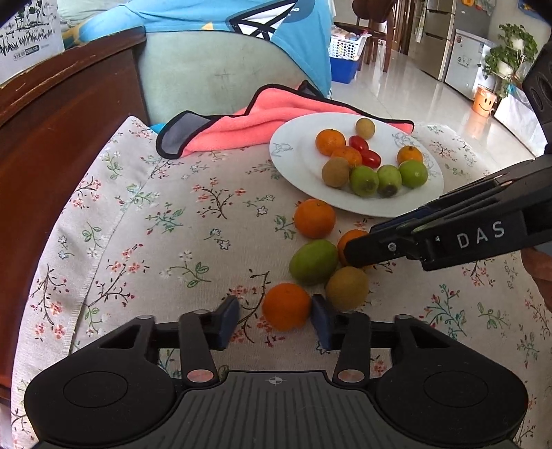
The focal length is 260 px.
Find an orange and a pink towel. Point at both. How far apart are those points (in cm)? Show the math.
Orange: pixel (286, 306), depth ≈ 14.8 cm
Pink towel: pixel (262, 121), depth ≈ 30.4 cm
Gap in the image plane ≈ 19.1 cm
Depth gap = 30.4 - 14.8 = 15.6 cm
Distance = √(gap in the image plane² + depth gap²) = √(19.1² + 15.6²) = 24.7 cm
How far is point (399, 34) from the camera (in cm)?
300.4
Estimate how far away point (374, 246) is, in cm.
14.6
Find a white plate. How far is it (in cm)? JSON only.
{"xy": [300, 162], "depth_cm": 26.2}
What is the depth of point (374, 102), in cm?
131.2
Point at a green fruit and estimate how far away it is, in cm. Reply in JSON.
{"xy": [313, 261], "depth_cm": 16.8}
